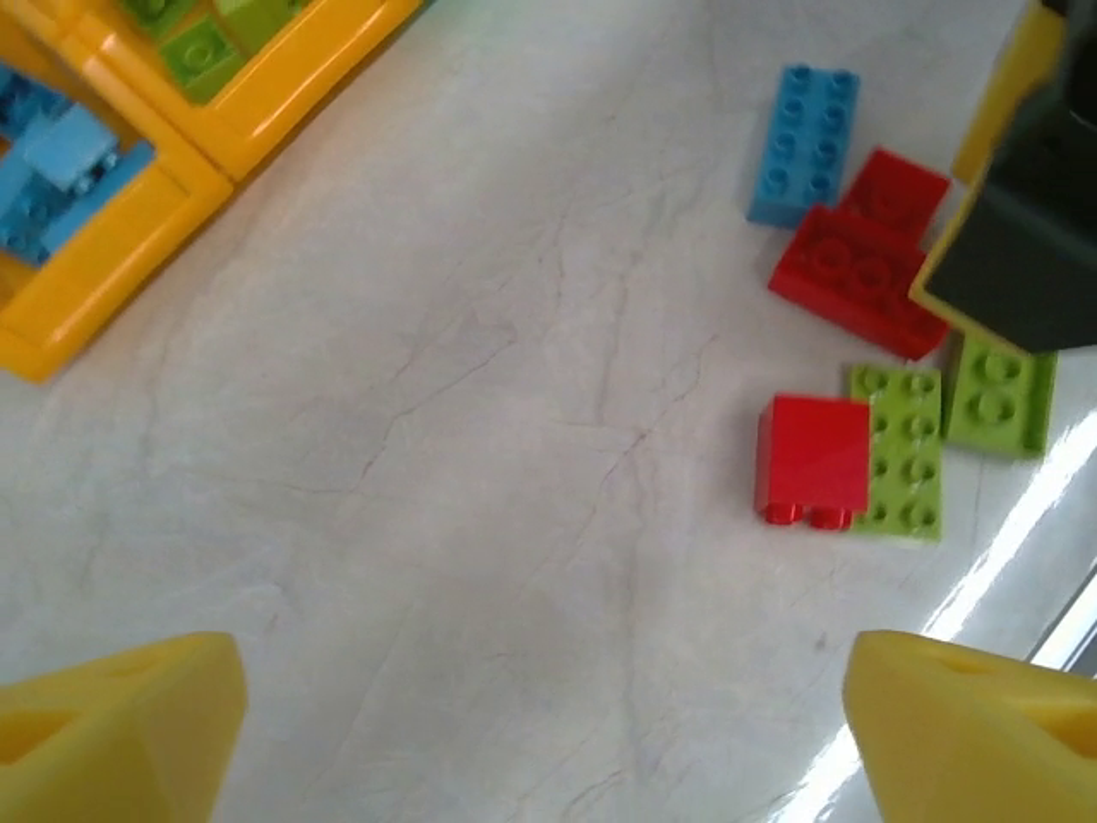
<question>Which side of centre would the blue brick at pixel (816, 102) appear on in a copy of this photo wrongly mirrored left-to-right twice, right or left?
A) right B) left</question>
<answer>A</answer>
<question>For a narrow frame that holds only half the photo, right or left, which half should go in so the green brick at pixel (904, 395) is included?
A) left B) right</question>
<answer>B</answer>
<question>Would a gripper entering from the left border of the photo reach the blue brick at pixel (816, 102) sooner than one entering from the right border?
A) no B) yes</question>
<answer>A</answer>
